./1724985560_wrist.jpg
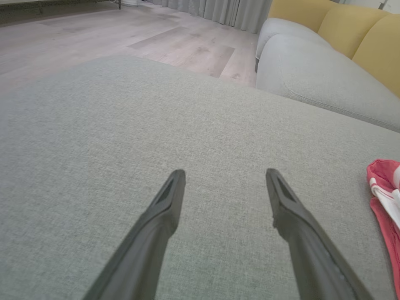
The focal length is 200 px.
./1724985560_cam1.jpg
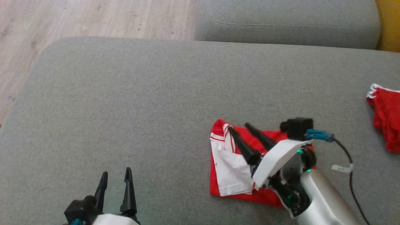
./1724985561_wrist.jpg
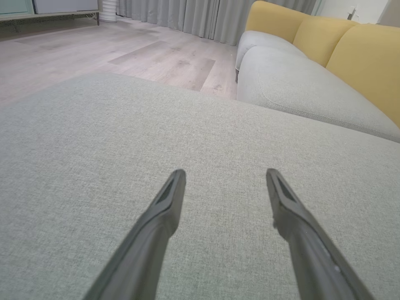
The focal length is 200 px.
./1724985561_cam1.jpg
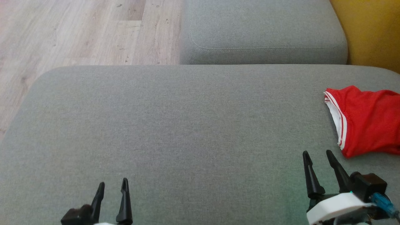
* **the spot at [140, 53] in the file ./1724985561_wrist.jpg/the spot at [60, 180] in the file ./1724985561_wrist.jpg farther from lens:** The spot at [140, 53] in the file ./1724985561_wrist.jpg.
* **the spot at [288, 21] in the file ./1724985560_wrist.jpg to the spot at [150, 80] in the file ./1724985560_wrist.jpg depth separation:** 185.8 cm.
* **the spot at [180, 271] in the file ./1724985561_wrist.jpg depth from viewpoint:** 16.0 cm.
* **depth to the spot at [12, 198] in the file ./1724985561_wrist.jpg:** 19.3 cm.
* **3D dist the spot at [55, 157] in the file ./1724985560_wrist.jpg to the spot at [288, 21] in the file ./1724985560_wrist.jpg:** 272.6 cm.
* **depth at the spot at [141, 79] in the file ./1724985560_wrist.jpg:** 36.2 cm.
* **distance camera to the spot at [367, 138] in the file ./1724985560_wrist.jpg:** 32.1 cm.
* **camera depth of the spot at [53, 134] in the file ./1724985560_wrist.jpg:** 23.1 cm.
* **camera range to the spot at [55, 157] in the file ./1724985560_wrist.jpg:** 20.9 cm.
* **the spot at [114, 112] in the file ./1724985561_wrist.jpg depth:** 32.1 cm.
